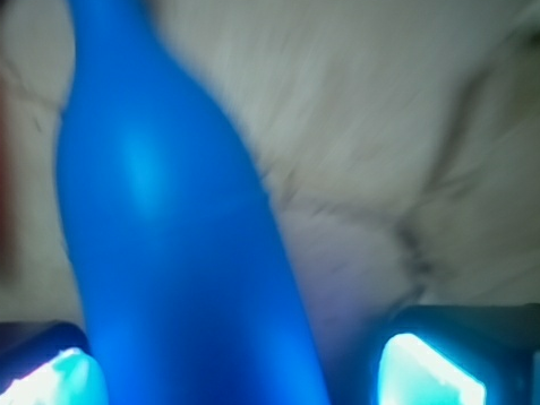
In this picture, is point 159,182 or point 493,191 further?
point 493,191

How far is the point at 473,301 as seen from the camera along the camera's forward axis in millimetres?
74

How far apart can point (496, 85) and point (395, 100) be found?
18 millimetres

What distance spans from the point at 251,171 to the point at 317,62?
0.032 metres

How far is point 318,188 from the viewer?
7.5 cm

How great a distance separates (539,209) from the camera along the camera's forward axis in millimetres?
75

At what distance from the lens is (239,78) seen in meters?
0.075

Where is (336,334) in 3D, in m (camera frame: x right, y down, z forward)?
(0.013, 0.026, 0.075)

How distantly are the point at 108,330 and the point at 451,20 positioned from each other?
86mm

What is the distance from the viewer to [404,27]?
7.7 centimetres

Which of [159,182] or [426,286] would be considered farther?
[426,286]

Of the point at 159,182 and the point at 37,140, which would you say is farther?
the point at 37,140

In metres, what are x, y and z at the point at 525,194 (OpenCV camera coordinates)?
(0.049, -0.002, 0.075)

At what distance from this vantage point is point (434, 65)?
0.077 meters

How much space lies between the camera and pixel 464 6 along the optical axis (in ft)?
0.254

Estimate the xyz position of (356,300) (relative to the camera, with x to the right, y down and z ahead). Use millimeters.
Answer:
(17, 19, 75)

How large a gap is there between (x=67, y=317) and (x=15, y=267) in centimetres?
1.6

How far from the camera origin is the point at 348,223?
7.5 centimetres

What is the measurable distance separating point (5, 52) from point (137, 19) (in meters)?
0.039

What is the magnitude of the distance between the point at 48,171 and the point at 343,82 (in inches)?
2.48

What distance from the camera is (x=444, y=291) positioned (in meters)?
0.074
